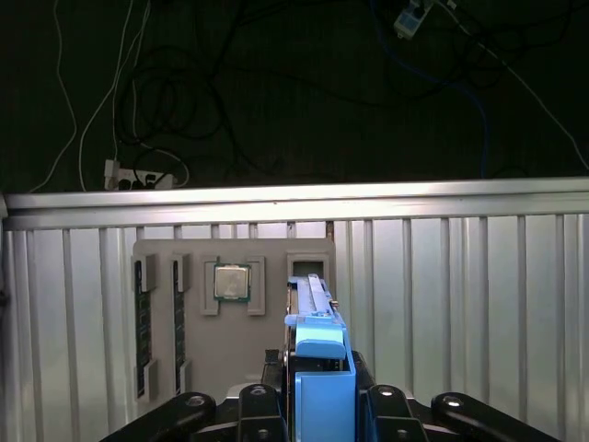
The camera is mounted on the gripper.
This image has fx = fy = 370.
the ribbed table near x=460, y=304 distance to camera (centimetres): 38.0
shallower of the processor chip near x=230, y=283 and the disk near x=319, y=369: disk
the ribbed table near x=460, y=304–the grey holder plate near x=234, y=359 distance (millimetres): 243
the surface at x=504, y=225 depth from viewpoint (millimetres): 377
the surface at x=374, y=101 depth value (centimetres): 120.8
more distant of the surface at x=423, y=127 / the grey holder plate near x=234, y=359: surface at x=423, y=127
